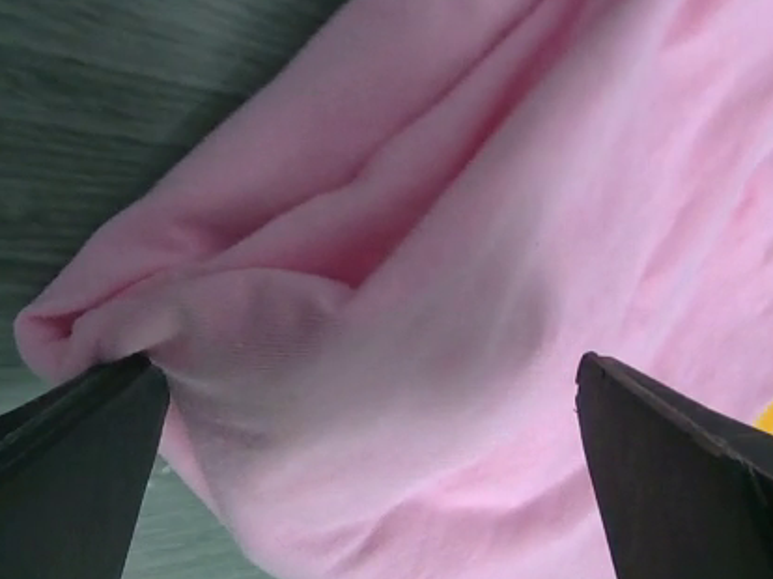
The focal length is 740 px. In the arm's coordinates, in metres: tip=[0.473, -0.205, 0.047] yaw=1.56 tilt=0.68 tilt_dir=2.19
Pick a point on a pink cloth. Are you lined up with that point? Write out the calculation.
Pink cloth: at (548, 150)
Spot straight below the gripper: (364, 360)
Error right in the image ≈ 0.045 m
Error up in the image ≈ 0.036 m
Image right, in the arm's axes = (cos(yaw), sin(yaw)) = (cos(1.56), sin(1.56)) = (0.011, 1.000)
Image up, in the arm's axes = (-sin(yaw), cos(yaw)) = (-1.000, 0.011)
Move = error right × image right + error up × image up = 0.045 × (0.011, 1.000) + 0.036 × (-1.000, 0.011) = (-0.036, 0.045) m
Goal = tip + move = (0.473, -0.205) + (-0.036, 0.045) = (0.437, -0.160) m
Distance to move = √((-0.036)² + 0.045²) = 0.058 m
Lined up (within 0.02 m)? 0.058 ≥ 0.02, so no
